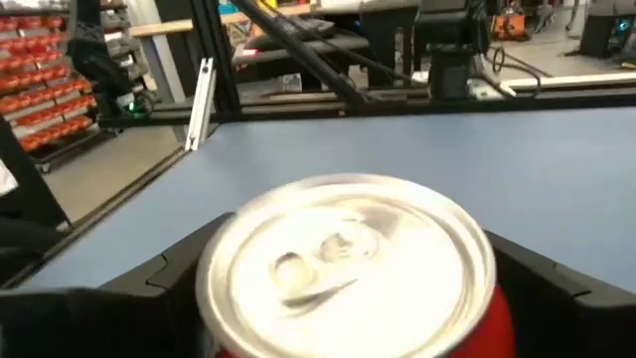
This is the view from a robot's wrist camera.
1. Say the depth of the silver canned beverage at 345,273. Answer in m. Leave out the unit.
0.070
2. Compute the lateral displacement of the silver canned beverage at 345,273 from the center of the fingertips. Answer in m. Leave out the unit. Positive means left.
+0.005
